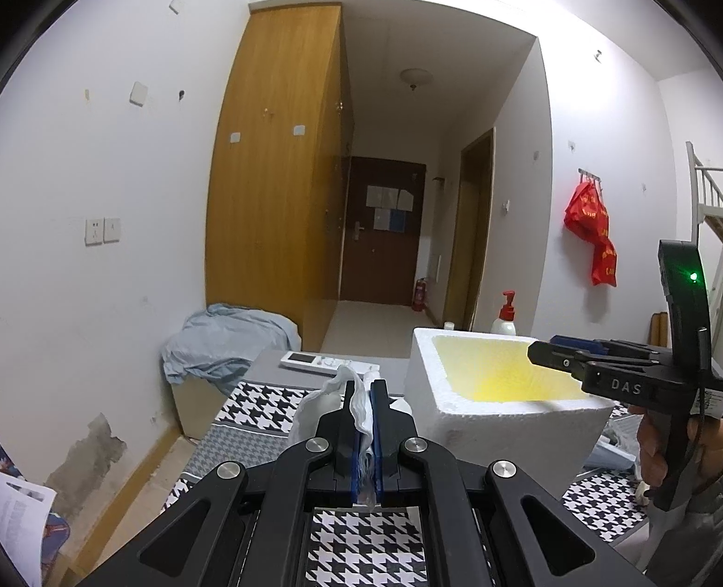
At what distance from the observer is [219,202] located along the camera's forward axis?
1.361 metres

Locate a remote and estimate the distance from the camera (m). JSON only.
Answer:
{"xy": [316, 361], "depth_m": 0.547}

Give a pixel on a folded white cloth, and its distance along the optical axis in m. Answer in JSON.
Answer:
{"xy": [337, 402], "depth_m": 0.100}

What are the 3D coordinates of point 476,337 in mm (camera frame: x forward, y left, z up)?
(322, -138, -51)

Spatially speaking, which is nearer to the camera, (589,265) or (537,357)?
(537,357)

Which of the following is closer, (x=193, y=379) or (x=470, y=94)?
(x=193, y=379)

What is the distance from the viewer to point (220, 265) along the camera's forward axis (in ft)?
4.724

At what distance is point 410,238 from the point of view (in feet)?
12.827

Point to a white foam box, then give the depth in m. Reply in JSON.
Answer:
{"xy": [456, 409], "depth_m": 0.171}

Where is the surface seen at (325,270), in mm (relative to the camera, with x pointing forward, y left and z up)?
(2340, 295, 186)

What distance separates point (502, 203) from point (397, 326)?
71.82 inches

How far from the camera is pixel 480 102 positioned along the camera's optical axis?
2.118 metres

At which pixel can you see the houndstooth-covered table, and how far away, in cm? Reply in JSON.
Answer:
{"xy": [367, 549], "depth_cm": 18.6}

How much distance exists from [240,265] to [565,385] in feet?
4.944

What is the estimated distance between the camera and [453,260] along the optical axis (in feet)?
9.401

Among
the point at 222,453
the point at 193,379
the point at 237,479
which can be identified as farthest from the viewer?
the point at 193,379

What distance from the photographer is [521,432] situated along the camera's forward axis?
6.56 inches

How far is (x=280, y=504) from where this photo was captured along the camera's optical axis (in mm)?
51

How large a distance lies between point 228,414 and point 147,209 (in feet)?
3.225

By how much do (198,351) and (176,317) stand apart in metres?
0.283

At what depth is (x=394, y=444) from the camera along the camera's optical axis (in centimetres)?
7.5
